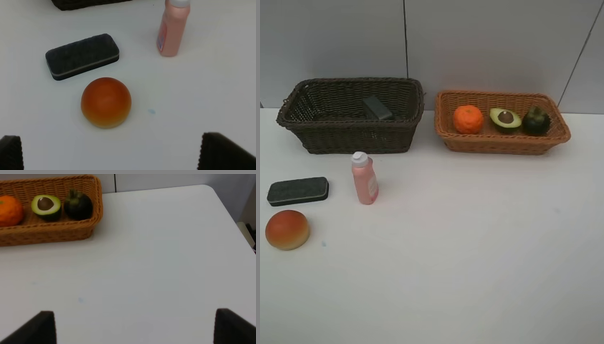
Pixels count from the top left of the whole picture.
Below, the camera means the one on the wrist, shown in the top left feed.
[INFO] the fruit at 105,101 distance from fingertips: 0.25 meters
